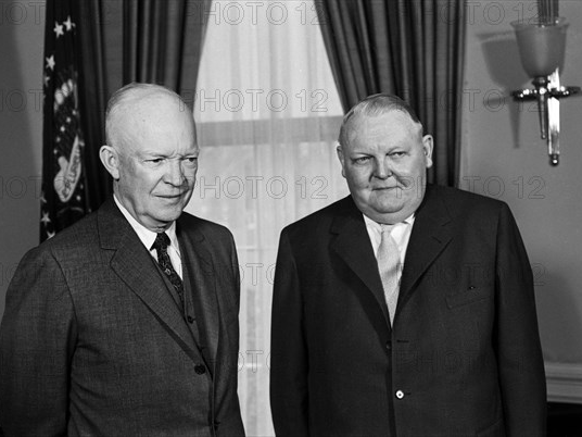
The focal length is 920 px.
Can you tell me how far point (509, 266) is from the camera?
2680 mm

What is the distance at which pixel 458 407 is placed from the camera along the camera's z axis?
264 cm

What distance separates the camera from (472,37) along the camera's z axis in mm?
4009

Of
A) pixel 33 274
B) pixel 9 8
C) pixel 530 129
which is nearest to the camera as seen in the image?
pixel 33 274

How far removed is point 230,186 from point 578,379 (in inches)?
68.7

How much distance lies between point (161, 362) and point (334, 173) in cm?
193

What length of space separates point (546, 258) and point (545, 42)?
913 millimetres

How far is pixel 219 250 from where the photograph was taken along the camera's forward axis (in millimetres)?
2745

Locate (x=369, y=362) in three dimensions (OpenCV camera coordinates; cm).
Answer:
(23, 42, 269)

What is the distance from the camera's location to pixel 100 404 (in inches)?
94.9

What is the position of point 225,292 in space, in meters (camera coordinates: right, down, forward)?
(-0.19, 0.22, 2.68)

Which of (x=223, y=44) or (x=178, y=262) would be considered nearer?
(x=178, y=262)

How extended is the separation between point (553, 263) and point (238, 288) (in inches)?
66.1

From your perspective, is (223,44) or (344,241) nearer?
(344,241)

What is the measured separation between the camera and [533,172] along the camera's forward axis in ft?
12.9

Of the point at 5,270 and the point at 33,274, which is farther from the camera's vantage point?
the point at 5,270

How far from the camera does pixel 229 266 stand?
2.77m

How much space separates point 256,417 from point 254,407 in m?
0.05

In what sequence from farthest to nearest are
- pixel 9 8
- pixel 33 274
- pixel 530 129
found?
pixel 9 8 > pixel 530 129 > pixel 33 274

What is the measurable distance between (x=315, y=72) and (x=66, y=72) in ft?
3.70

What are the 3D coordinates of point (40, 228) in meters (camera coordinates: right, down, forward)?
(-1.14, 0.05, 4.19)

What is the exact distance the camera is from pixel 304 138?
13.8ft

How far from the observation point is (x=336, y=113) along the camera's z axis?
13.8ft
